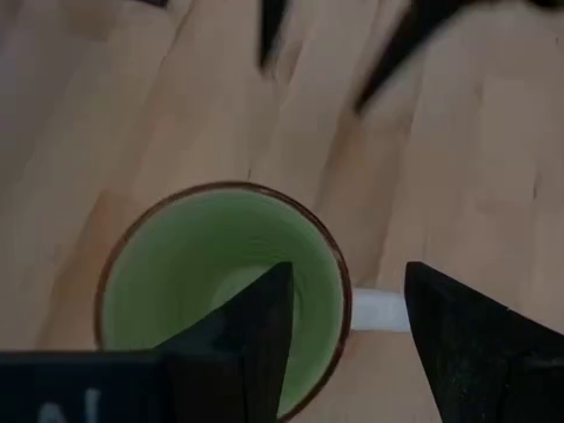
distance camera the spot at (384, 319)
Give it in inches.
I'd say 9.0 inches.
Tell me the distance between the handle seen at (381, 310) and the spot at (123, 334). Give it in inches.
They're about 5.9 inches apart.
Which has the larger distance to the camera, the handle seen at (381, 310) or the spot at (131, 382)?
The handle seen at (381, 310) is further away.
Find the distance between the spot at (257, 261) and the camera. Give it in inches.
Close to 6.2 inches.
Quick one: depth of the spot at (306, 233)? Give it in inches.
I'd say 5.6 inches.
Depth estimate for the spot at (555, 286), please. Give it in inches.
Roughly 9.1 inches from the viewpoint.
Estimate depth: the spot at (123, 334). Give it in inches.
The spot at (123, 334) sits about 5.3 inches away.
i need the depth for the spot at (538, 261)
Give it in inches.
9.3 inches.
